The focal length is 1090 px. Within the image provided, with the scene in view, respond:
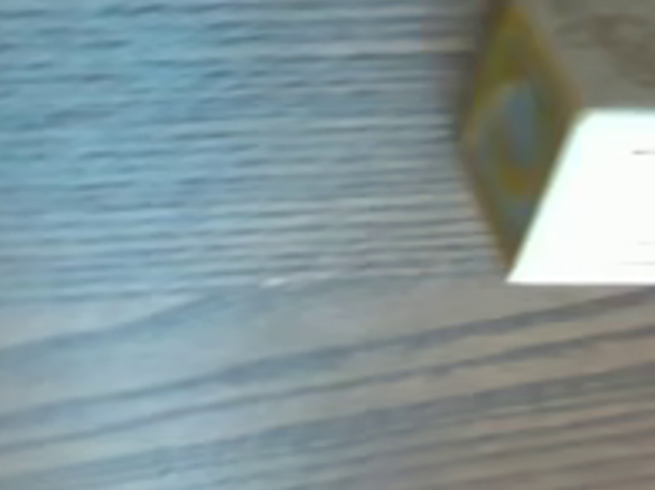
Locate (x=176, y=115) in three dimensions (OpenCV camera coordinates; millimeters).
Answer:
(-23, -19, 161)

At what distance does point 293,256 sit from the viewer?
186 millimetres

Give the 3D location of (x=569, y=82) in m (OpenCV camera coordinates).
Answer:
(0.029, -0.020, 0.141)

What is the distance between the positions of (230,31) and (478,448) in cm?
11.9

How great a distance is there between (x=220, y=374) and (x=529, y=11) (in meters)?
0.089

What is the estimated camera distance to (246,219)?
17.8 centimetres

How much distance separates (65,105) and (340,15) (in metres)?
0.042

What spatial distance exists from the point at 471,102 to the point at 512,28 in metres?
0.017

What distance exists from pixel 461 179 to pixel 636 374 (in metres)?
0.069

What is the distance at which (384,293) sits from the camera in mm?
197

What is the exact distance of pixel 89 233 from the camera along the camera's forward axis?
0.570 feet

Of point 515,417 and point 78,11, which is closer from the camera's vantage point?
point 78,11

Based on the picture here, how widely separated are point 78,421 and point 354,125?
3.24 inches

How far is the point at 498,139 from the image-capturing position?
0.159 metres

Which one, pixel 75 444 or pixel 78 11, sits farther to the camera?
pixel 75 444

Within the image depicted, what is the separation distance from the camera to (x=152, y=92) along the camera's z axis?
0.157m

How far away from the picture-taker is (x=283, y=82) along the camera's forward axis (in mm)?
160

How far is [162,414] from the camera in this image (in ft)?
0.687

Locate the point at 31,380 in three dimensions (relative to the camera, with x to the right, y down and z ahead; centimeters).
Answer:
(-5.4, 2.5, 19.6)

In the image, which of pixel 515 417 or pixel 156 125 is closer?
pixel 156 125

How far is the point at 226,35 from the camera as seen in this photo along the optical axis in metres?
0.152
